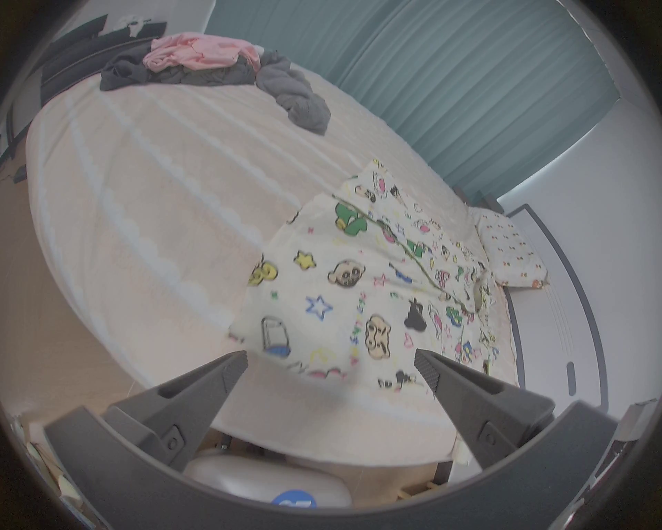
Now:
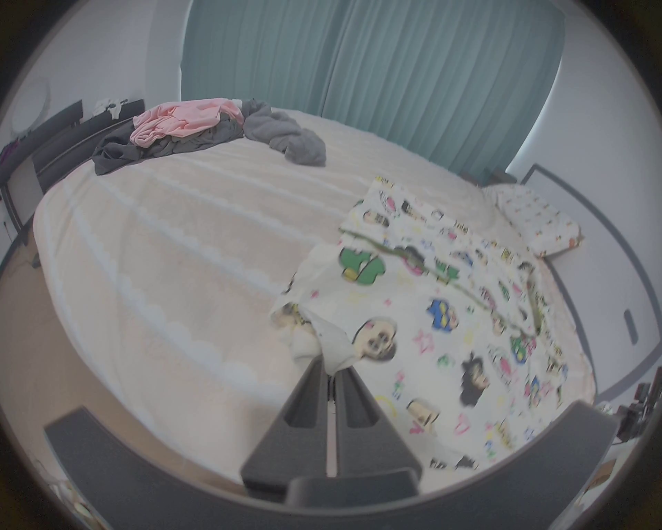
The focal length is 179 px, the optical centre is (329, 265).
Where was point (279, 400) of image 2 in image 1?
[223, 323]
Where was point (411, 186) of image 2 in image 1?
[400, 179]
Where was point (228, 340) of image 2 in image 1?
[190, 262]
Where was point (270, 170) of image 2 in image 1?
[270, 124]
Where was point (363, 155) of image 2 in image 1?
[364, 137]
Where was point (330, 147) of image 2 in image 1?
[335, 119]
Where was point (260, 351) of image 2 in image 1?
[217, 277]
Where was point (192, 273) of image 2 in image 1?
[172, 198]
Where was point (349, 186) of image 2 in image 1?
[339, 161]
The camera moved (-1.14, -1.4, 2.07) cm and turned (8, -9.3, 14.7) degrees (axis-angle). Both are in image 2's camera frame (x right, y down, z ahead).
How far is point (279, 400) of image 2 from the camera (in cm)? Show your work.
In image 1: (223, 323)
Lens distortion: too large to triangulate
Estimated depth: about 10.1 cm
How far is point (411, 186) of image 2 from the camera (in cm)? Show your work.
In image 1: (400, 179)
Lens distortion: too large to triangulate
Estimated depth: about 44.1 cm
